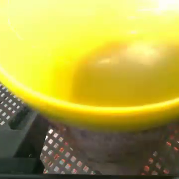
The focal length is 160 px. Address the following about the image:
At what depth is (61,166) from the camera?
0.229m

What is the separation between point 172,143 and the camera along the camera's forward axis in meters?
0.214

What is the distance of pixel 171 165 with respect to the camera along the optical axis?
0.204 metres

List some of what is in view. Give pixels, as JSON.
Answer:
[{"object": "yellow lid", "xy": [116, 64]}]

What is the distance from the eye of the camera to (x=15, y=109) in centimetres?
27.8

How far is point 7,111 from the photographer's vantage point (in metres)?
0.279
